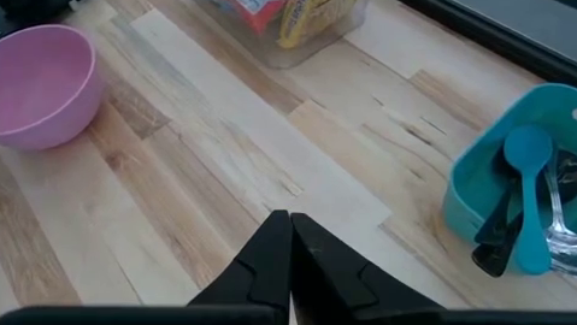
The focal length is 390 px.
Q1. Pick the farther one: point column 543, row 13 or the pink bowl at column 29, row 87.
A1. point column 543, row 13

